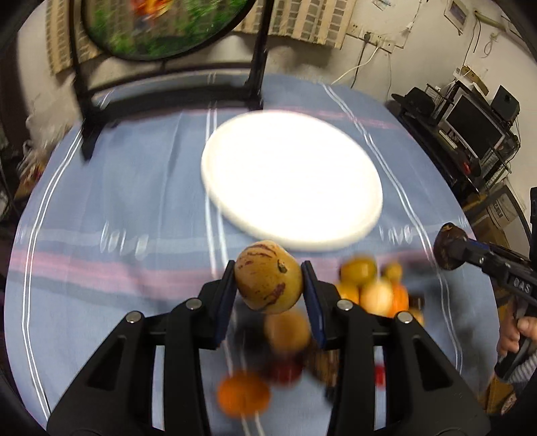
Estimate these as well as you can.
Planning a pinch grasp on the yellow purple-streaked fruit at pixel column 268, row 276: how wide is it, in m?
0.036 metres.
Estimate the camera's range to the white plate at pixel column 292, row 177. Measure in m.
0.290 metres.
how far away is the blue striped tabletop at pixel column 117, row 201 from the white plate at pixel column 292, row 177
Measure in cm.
24.8 centimetres.
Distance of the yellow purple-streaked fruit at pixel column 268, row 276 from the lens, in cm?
9.9 centimetres.
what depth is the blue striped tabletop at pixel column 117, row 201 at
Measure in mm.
223 millimetres.
